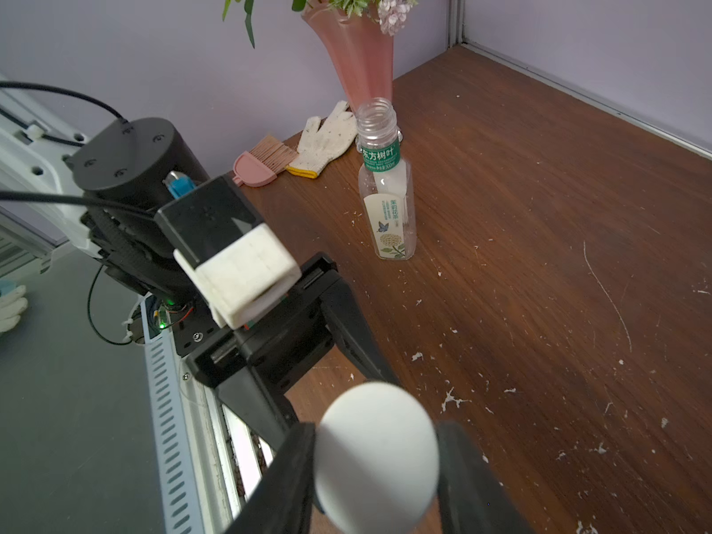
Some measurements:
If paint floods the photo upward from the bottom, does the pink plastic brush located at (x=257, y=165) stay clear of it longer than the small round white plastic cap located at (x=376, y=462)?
yes
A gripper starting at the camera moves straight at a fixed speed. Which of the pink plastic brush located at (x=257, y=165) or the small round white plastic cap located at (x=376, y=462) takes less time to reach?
the small round white plastic cap
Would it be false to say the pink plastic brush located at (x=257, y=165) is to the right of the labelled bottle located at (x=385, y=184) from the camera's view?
yes
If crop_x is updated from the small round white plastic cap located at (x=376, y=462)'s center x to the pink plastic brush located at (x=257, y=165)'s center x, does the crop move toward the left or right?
left
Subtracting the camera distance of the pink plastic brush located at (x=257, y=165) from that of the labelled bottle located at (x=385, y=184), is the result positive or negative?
negative
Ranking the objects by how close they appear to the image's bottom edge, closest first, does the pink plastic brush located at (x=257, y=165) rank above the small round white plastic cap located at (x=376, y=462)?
no
